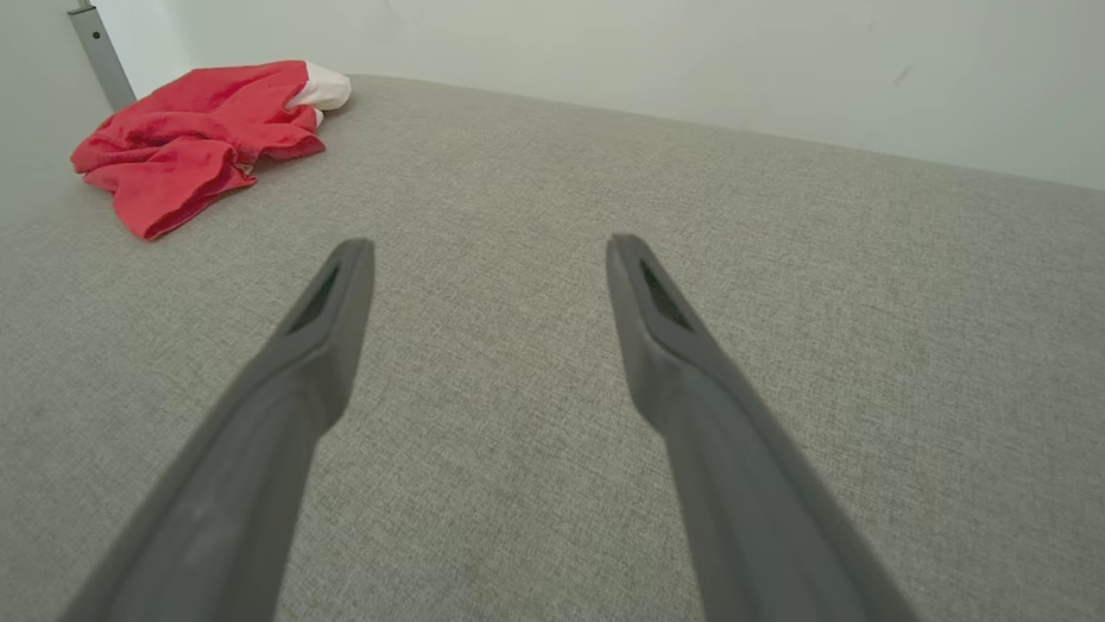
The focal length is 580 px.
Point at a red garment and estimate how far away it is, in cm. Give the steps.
Position in the image: (169, 154)
Opposite edges: (107, 190), (304, 85)
Span in pixels = √((304 − 107)² + (190 − 85)²) = 223 px
Actual span ≈ 14.9 cm
Depth = focal length × actual span / span in pixels = 580 × 14.9 / 223 = 38.8 cm
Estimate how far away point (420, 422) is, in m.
0.21
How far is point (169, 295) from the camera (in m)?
0.30
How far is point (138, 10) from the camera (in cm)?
105.0
